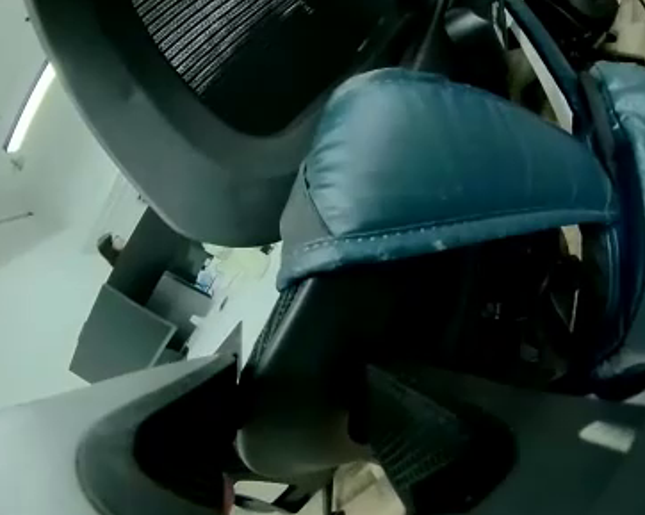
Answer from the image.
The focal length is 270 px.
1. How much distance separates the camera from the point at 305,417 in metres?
0.09 m
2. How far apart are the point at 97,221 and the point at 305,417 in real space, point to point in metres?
3.93 m
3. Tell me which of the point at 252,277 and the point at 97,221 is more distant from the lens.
the point at 97,221
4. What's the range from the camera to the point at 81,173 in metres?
2.46 m
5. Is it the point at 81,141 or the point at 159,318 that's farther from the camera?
the point at 81,141
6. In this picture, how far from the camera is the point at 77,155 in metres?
2.36 m
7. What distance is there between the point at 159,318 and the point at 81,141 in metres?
3.19 m
